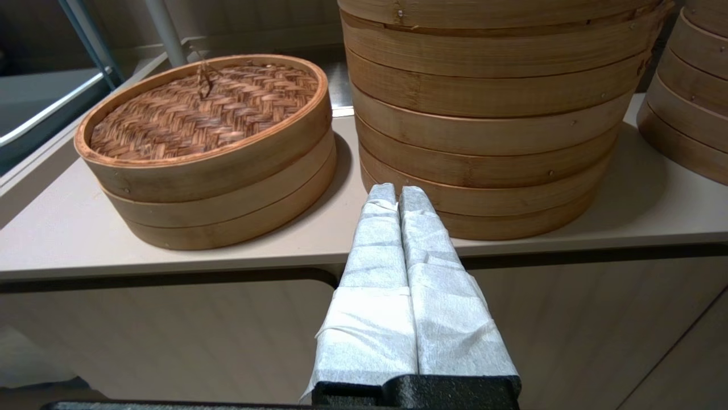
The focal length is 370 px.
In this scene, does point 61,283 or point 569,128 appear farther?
point 61,283

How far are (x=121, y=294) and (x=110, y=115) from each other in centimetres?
20.3

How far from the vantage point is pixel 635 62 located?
0.265 meters

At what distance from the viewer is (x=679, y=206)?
0.355 meters

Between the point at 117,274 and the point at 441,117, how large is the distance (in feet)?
1.231

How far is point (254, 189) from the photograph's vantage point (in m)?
0.350

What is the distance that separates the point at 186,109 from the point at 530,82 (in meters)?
0.342

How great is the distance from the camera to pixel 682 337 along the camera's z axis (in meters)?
0.443

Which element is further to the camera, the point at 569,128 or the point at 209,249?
the point at 209,249

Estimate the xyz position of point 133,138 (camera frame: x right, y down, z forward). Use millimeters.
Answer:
(-231, -72, 368)

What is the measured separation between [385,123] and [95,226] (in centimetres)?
35.7

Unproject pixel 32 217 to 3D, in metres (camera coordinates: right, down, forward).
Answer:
(-0.407, 0.008, 0.449)

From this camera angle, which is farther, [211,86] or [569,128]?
[211,86]

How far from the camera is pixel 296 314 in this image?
41.4 centimetres

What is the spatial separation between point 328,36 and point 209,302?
2.115 ft

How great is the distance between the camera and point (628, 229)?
1.128 ft

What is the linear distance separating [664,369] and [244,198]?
589mm

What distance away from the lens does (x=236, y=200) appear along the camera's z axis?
34.8 cm

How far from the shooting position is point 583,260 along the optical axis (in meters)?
0.358

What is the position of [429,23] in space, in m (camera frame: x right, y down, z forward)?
(0.043, -0.126, 0.248)

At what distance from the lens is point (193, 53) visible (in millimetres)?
869
